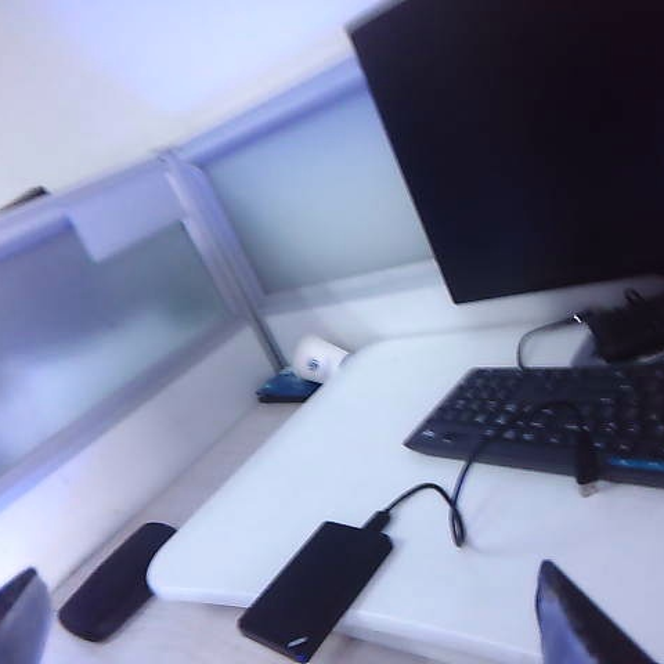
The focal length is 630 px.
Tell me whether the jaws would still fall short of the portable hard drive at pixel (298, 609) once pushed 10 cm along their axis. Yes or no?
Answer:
Yes
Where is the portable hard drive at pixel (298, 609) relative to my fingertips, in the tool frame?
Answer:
3.9 cm left, 35.5 cm down, 23.9 cm forward
